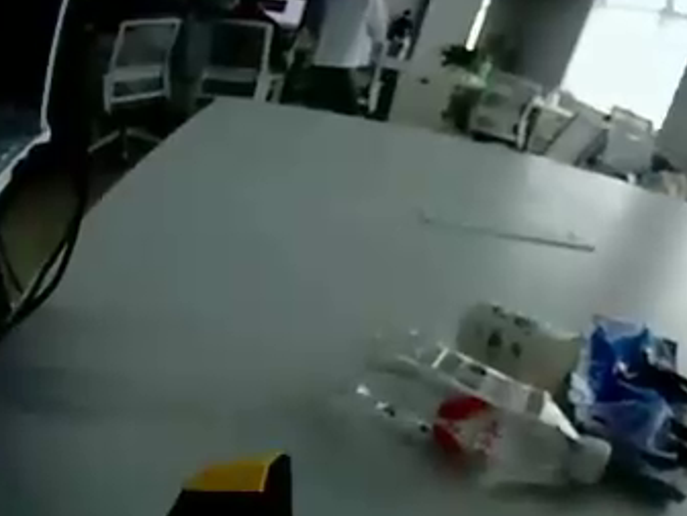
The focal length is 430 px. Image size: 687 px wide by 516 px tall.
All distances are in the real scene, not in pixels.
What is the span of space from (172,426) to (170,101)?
293.0 centimetres

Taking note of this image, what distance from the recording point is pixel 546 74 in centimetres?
412.4

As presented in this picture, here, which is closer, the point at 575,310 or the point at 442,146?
the point at 575,310

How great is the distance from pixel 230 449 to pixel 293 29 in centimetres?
349.2

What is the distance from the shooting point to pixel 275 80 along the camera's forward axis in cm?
272.3

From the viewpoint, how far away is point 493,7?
5.18 metres

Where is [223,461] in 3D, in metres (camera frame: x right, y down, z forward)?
(-0.082, 0.118, 0.239)

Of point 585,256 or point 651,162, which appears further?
point 651,162

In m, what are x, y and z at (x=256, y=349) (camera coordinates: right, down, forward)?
(-0.071, 0.068, 0.329)

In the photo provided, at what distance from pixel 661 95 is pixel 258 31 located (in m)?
2.98

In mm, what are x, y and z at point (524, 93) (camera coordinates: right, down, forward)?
(1339, -1324, 3007)

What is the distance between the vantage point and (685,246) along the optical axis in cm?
73.7

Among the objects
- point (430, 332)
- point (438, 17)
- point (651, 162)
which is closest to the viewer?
point (430, 332)

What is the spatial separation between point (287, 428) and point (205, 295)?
0.15 meters

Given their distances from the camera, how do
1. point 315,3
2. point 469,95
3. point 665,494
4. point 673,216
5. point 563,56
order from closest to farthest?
1. point 665,494
2. point 673,216
3. point 315,3
4. point 469,95
5. point 563,56

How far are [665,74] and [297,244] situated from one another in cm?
350.8

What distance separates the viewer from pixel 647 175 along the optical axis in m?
1.95

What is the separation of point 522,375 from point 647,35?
390.6cm

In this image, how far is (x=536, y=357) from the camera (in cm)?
28.0

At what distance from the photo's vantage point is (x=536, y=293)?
458mm

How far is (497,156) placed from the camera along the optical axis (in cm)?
101.8

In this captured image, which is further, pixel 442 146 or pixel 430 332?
pixel 442 146

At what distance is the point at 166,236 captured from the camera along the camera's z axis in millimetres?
448
